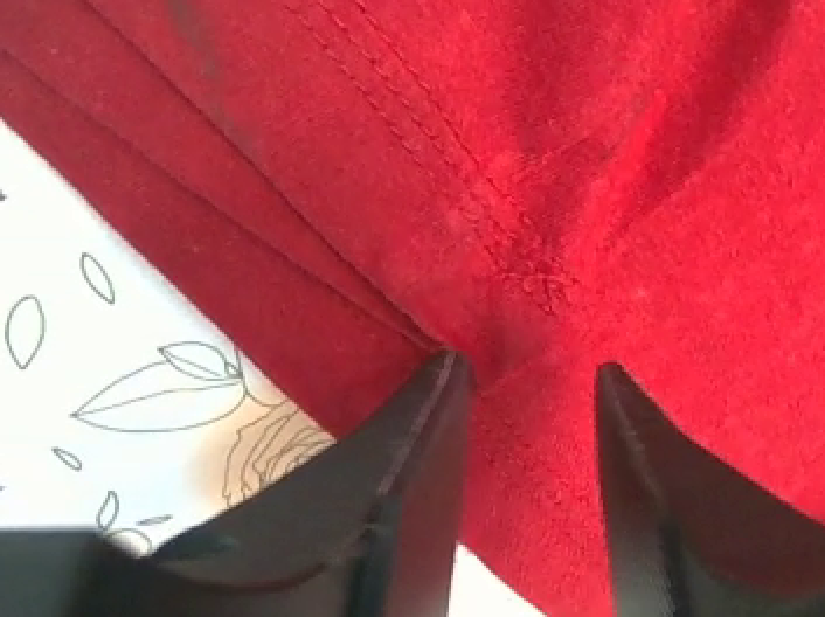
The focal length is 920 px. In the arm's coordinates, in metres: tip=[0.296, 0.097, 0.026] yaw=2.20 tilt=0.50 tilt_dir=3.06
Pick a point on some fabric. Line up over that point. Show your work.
Fabric: at (809, 59)
Where the gripper would land: (503, 338)
Error right in the image ≈ 0.054 m
Error up in the image ≈ 0.045 m
Image right, in the arm's axes = (cos(yaw), sin(yaw)) = (cos(2.20), sin(2.20)) = (-0.589, 0.808)
Image up, in the arm's axes = (-sin(yaw), cos(yaw)) = (-0.808, -0.589)
Move = error right × image right + error up × image up = 0.054 × (-0.589, 0.808) + 0.045 × (-0.808, -0.589) = (-0.068, 0.017) m
New position = tip + move = (0.296, 0.097) + (-0.068, 0.017) = (0.228, 0.114) m
Distance to move = √((-0.068)² + 0.017²) = 0.070 m
Lined up before moving (within 0.02 m)? 0.070 ≥ 0.02, so no
